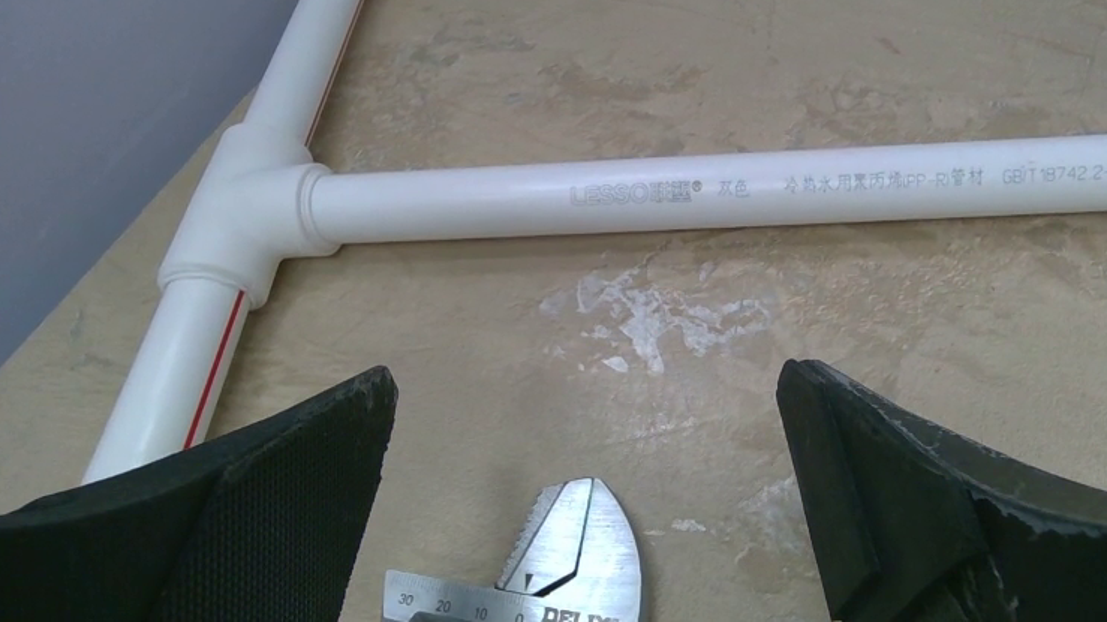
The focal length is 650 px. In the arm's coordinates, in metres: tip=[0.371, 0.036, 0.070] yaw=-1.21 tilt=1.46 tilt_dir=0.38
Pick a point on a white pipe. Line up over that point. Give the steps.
White pipe: pixel (737, 186)
Going straight down, the gripper lands at: (626, 456)
Error right in the image: about 0.039 m
Error up in the image: about 0.078 m
Image right, in the arm's axes = (cos(yaw), sin(yaw)) = (cos(-1.21), sin(-1.21)) = (0.353, -0.936)
Image up, in the arm's axes = (-sin(yaw), cos(yaw)) = (0.936, 0.353)
Move = error right * image right + error up * image up = 0.039 * (0.353, -0.936) + 0.078 * (0.936, 0.353) = (0.087, -0.009) m
Target = tip + move = (0.371, 0.036) + (0.087, -0.009) = (0.458, 0.027) m
Length of the move = sqrt(0.087^2 + (-0.009)^2) = 0.087 m
Lined up before the move (within 0.02 m)? 0.087 >= 0.02, so no
